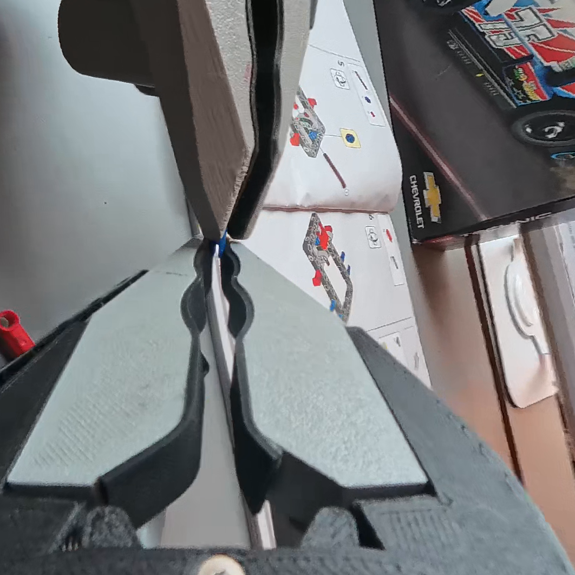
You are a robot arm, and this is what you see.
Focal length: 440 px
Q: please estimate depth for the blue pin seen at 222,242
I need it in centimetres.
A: 12.4 cm
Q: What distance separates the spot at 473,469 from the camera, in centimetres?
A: 7.3 cm
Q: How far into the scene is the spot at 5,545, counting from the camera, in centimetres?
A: 5.1 cm
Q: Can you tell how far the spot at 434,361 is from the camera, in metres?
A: 0.373 m
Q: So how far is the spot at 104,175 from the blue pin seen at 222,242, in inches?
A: 3.6 in
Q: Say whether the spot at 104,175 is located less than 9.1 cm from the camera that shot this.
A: no
